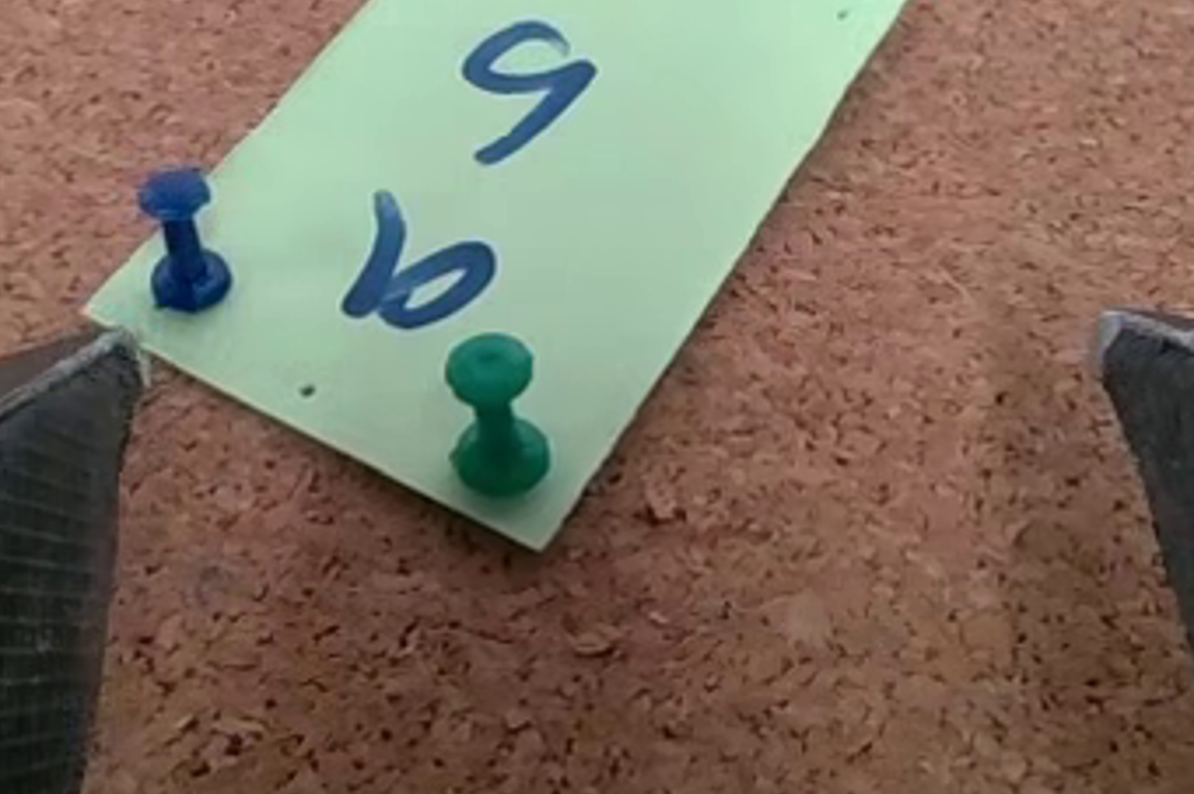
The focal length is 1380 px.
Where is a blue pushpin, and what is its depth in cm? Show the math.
Position in the image: (183, 246)
Endpoints: (173, 169), (194, 311)
Span in pixels = √((194 - 173)² + (311 - 169)²) = 144 px
Actual span ≈ 1.4 cm
Depth = focal length × actual span / span in pixels = 1380 × 1.4 / 144 = 13.4 cm
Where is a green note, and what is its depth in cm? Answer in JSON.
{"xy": [509, 180], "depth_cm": 13.9}
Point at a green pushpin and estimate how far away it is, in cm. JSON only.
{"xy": [495, 414], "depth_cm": 11.1}
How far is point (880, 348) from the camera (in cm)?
12.2
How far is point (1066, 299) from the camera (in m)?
0.12
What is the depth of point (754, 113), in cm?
14.1
